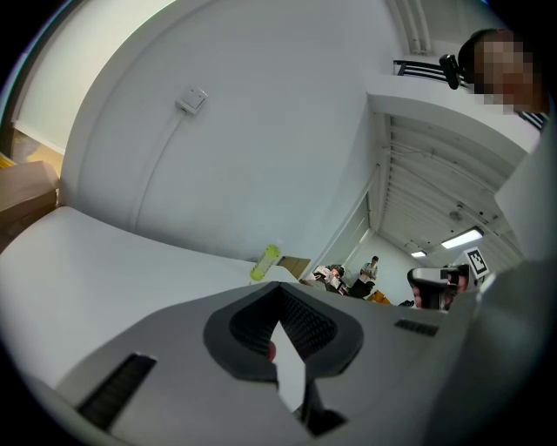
Q1. What's the depth of pixel (x=306, y=265) in this frame?
[1] 1530 millimetres
[2] 779 millimetres
A1. [1] 1530 millimetres

Q2. Looking at this photo, what's the depth of pixel (x=332, y=114)?
[1] 1178 millimetres
[2] 3841 millimetres
[3] 653 millimetres
[4] 2128 millimetres
A2. [3] 653 millimetres

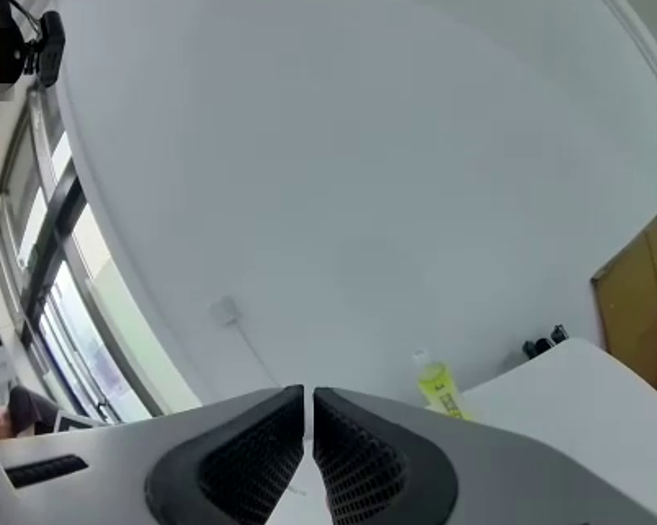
Q3. What's the depth of pixel (x=111, y=102) in this frame?
[1] 1404 millimetres
[2] 699 millimetres
[3] 2819 millimetres
A3. [2] 699 millimetres

Q4. Looking at this photo, what's the depth of pixel (x=291, y=233)?
[1] 1408 millimetres
[2] 157 millimetres
[3] 677 millimetres
[4] 326 millimetres
A4. [3] 677 millimetres

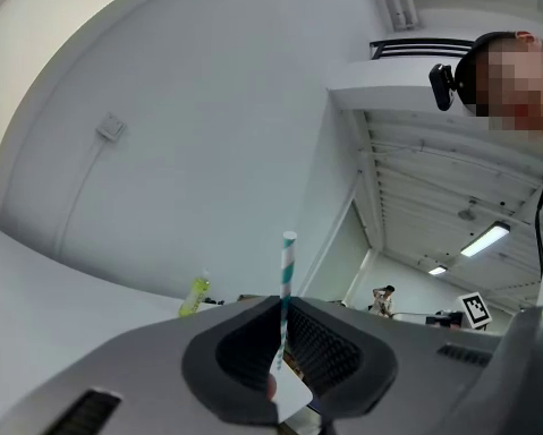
Q5. What's the depth of pixel (x=210, y=187) in this frame?
[1] 396 millimetres
[2] 760 millimetres
[3] 1457 millimetres
A5. [2] 760 millimetres

Q6. Looking at this photo, what's the depth of pixel (x=141, y=232)?
[1] 398 millimetres
[2] 171 millimetres
[3] 608 millimetres
[4] 261 millimetres
A6. [3] 608 millimetres

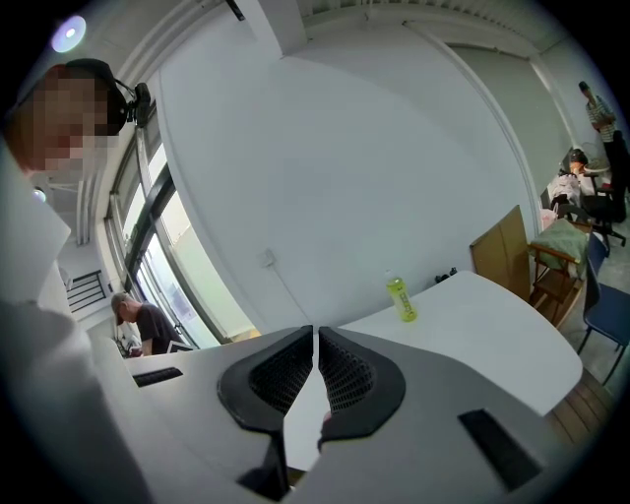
Q7. What's the depth of pixel (x=405, y=140) in this frame?
[1] 123 millimetres
[2] 264 millimetres
[3] 567 millimetres
A7. [3] 567 millimetres

Q8. Looking at this photo, what's the depth of pixel (x=413, y=176)?
[1] 1025 millimetres
[2] 602 millimetres
A8. [2] 602 millimetres

